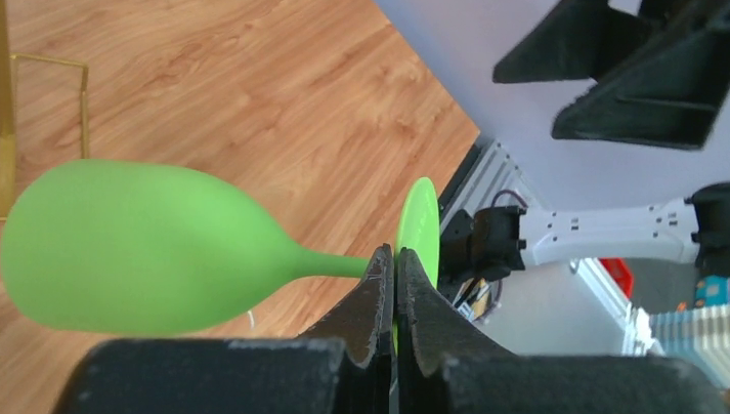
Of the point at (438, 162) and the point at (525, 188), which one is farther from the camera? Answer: the point at (525, 188)
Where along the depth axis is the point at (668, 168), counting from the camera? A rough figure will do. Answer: 71 centimeters
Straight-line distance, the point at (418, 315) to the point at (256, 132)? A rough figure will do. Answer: 51 centimeters
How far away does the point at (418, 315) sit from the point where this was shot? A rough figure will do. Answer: 9 centimeters
